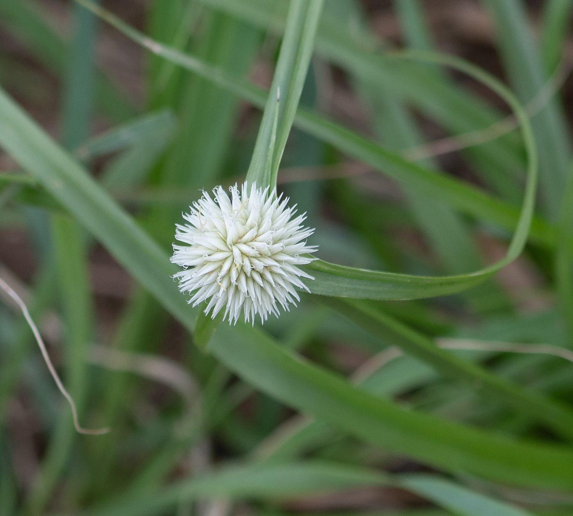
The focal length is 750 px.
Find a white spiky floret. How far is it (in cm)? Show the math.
Pixel: (242, 252)
Edge pixels: (173, 248), (316, 258)
Size in the image = sqrt((316 - 173)^2 + (258 - 248)^2) = 143 px
Real size ≈ 1.2 cm
Depth = focal length * real size / size in the image = 750 * 1.2 / 143 = 6.3 cm
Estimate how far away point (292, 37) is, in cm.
7.3
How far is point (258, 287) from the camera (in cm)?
6.4
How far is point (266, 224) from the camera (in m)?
0.062
